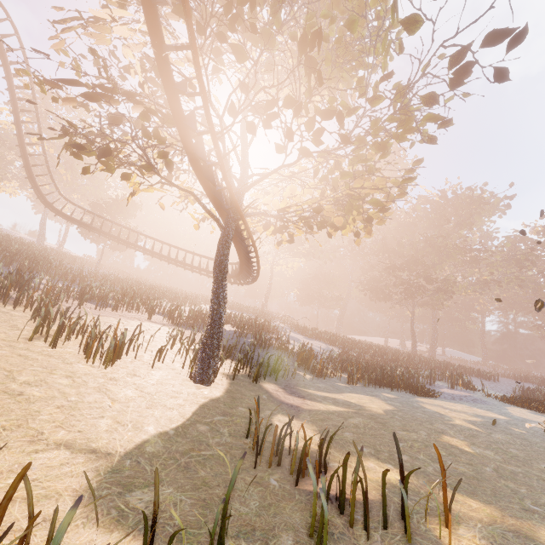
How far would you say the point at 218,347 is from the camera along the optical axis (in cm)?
995

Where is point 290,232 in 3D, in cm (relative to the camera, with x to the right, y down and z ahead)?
(116, -250, 1720)

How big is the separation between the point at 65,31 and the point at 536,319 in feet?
272

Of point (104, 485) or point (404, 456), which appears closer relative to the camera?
point (104, 485)

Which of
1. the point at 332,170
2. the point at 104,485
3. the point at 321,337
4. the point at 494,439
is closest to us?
the point at 104,485

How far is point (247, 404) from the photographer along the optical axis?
8.80m

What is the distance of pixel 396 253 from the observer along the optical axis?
46.7 m

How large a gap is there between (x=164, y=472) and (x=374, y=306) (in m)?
75.6

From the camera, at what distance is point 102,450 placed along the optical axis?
191 inches

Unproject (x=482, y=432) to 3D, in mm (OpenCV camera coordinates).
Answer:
(7384, 5617, 9586)

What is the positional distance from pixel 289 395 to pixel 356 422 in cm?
276

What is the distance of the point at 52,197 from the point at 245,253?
46075 mm

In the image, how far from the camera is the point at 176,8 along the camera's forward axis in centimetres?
714

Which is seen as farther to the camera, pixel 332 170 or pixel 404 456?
pixel 332 170

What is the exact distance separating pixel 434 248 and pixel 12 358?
51312 millimetres

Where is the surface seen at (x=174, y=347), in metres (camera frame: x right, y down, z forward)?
(-4.60, 3.51, 12.85)

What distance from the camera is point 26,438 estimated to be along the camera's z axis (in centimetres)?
473

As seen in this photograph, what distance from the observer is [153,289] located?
92.5 ft

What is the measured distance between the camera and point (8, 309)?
1137 cm

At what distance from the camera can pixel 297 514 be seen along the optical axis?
13.6 ft

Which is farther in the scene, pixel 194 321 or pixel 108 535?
pixel 194 321

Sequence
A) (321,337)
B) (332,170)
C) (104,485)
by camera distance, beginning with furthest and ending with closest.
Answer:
(321,337) > (332,170) > (104,485)

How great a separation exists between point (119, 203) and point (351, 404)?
39365 mm
